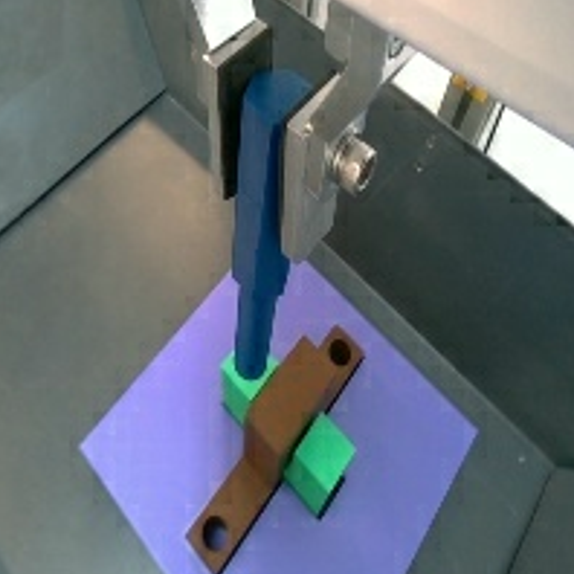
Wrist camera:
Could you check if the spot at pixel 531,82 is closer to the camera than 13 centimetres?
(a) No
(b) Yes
b
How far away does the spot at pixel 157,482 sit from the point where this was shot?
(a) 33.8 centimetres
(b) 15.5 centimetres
a
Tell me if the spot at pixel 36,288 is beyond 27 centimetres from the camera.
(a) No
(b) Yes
b
